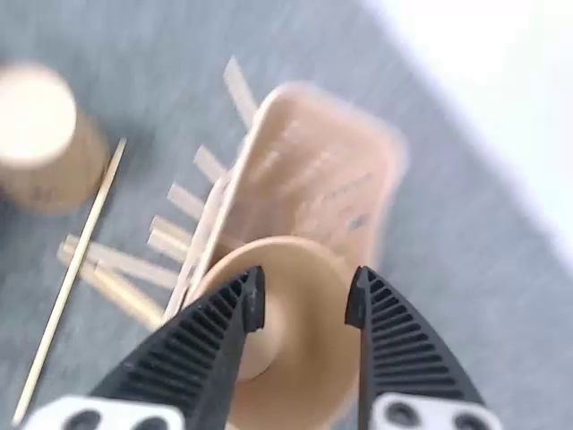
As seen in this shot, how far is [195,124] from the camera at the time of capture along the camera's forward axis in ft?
1.162

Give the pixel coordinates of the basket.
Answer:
(331,160)

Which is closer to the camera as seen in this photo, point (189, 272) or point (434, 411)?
point (434, 411)

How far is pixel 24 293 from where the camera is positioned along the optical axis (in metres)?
0.288

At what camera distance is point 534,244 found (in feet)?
1.522

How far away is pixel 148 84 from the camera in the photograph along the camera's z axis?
1.139 feet

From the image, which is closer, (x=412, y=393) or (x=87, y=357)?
(x=412, y=393)

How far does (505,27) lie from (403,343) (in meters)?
0.365

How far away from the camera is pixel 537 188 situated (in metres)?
0.443

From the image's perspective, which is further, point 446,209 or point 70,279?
point 446,209

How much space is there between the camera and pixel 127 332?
304 millimetres

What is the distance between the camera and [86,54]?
33.6 cm

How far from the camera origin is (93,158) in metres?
0.288

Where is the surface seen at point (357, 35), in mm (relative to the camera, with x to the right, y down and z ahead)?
(80, -190, 437)

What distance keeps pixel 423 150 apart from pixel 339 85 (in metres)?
0.113

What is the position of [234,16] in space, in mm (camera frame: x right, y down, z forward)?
(-47, -187, 390)

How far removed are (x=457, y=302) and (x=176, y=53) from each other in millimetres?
360

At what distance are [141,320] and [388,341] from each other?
254mm
